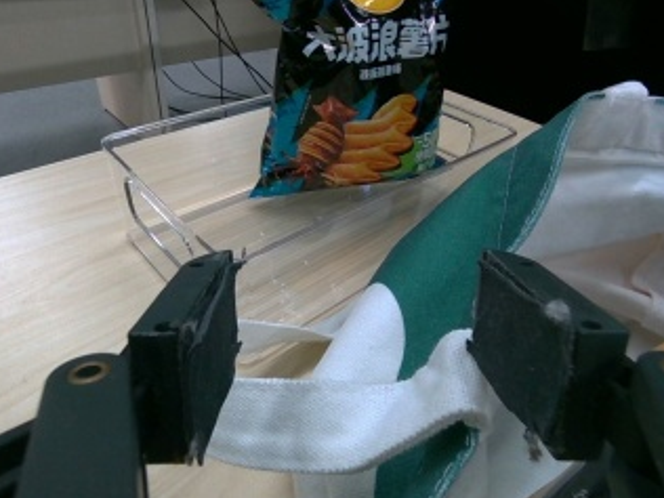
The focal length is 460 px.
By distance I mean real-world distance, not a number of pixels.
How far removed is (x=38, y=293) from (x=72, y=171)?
15.5cm

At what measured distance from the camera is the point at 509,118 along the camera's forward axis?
1.875 ft

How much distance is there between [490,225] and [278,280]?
0.572ft

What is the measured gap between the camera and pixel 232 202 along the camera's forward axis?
37.8 centimetres

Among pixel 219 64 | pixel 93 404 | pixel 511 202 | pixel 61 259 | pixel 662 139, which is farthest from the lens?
pixel 219 64

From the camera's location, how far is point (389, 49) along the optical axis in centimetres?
29.7

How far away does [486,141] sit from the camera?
517 millimetres

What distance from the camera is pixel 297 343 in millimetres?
266

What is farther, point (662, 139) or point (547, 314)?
point (662, 139)

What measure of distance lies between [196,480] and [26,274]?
0.615ft

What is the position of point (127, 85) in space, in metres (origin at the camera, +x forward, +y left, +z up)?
(1.716, 0.782, 0.625)

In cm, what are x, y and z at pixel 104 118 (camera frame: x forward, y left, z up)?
(193.8, 98.4, 56.2)

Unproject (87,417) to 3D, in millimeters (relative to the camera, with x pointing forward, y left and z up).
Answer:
(57, 31, -22)

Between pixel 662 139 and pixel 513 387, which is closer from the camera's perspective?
pixel 513 387

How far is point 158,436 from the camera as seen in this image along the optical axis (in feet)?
0.236

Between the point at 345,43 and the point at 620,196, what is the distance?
0.179 m

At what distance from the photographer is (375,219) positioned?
1.236ft

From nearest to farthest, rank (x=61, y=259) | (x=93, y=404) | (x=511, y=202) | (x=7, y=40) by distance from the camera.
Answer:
(x=93, y=404) < (x=511, y=202) < (x=61, y=259) < (x=7, y=40)

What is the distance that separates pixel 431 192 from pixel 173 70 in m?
1.905

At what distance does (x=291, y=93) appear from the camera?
11.87 inches

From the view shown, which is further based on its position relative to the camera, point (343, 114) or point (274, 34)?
point (274, 34)

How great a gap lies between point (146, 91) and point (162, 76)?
8.7 cm

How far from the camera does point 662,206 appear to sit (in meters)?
0.236
